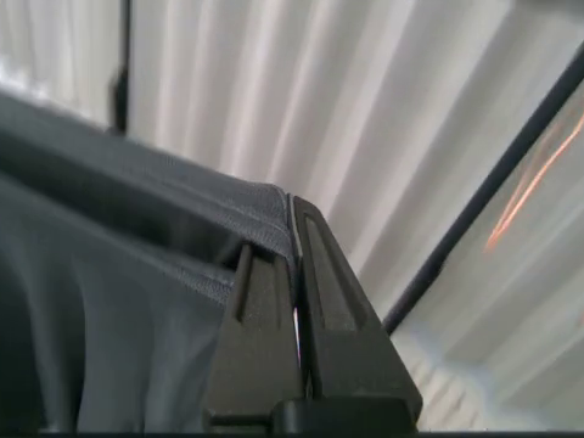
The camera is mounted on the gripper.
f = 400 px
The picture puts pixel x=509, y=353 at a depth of one hundred thirty-two centimetres.
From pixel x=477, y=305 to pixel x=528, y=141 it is ninety-two centimetres.
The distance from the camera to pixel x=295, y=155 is one hundred forty centimetres.
